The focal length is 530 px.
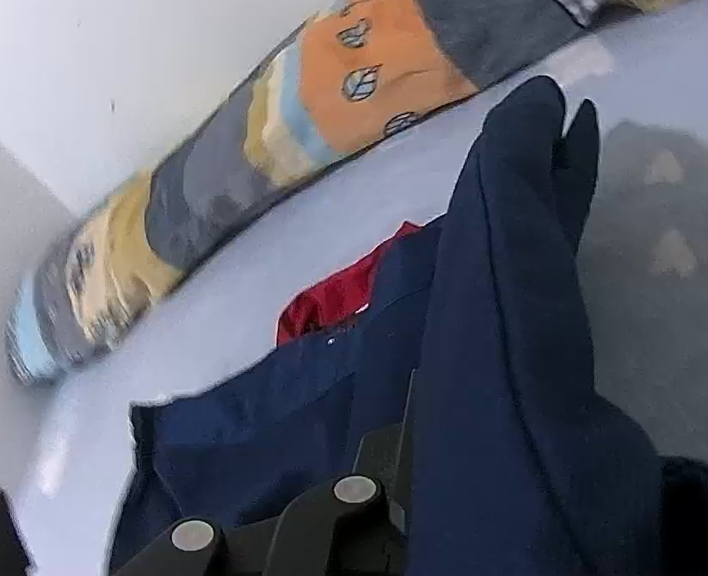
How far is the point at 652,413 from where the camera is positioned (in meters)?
0.194

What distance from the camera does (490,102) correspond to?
0.452 meters

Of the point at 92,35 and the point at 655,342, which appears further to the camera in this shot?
the point at 92,35

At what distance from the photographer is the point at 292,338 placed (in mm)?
394

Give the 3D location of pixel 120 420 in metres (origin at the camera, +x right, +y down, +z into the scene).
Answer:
(-0.297, 0.166, 0.611)

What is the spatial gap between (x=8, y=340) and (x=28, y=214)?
36.0 centimetres

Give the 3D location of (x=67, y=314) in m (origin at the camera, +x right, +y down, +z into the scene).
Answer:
(-0.480, 0.051, 0.798)

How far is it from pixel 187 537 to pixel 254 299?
473 millimetres

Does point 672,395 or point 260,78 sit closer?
point 672,395

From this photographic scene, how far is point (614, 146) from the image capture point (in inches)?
12.06

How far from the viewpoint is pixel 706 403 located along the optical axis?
177 mm

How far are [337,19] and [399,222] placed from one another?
10.80 inches

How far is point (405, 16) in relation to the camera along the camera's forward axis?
1.536 feet

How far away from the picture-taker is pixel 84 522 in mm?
520

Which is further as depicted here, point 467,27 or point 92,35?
point 92,35

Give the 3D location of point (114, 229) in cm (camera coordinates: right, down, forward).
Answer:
(-35.3, -7.8, 72.5)

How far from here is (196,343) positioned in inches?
22.79

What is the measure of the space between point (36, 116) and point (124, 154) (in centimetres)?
26.3

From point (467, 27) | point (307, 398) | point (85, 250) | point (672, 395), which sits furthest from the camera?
point (85, 250)

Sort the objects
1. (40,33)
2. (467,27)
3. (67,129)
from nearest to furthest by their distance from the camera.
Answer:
(467,27)
(40,33)
(67,129)

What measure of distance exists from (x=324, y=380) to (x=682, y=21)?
0.388 metres

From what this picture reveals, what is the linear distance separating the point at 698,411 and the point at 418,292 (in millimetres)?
157

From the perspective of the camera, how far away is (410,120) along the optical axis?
1.674 ft
